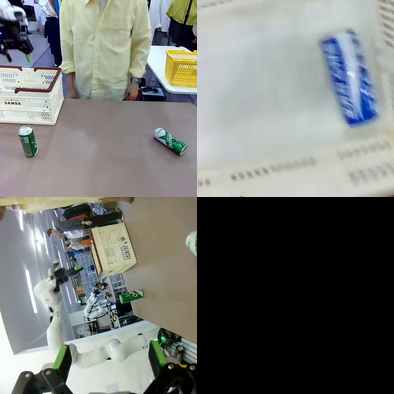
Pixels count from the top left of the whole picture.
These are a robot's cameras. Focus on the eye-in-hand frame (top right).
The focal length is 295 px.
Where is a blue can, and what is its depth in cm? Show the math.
Position in the image: (350, 80)
Opposite edges: (336, 33), (364, 123)
Apparent size = √((364 - 336)² + (123 - 33)²) = 94 px
Physical size ≈ 13.7 cm
Distance from the camera = focal length · physical size / apparent size = 295 · 13.7 / 94 = 43.0 cm
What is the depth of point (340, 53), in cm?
41.6
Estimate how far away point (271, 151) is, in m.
0.438
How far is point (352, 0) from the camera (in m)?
0.409
